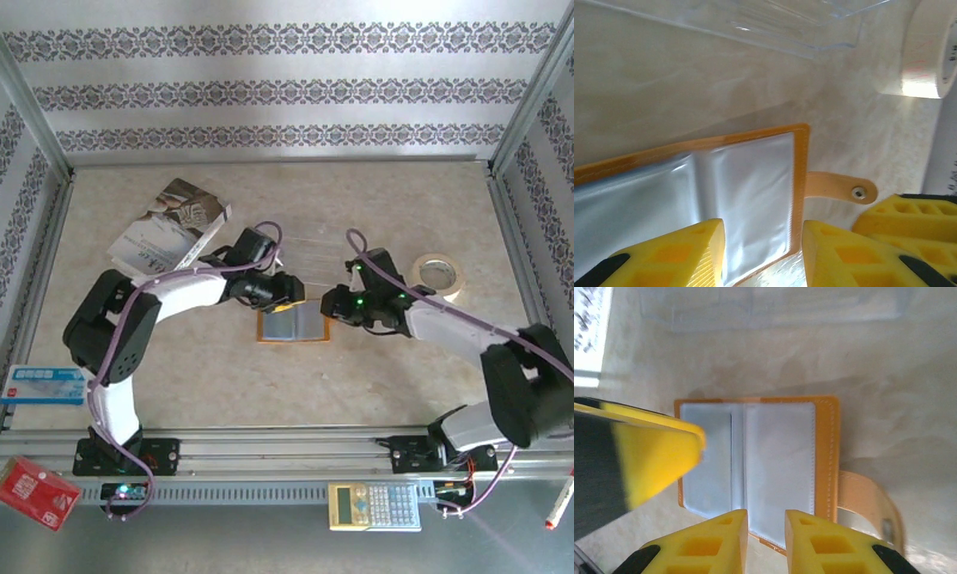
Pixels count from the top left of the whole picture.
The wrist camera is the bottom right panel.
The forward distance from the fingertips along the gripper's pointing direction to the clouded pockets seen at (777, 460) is 61 millimetres.
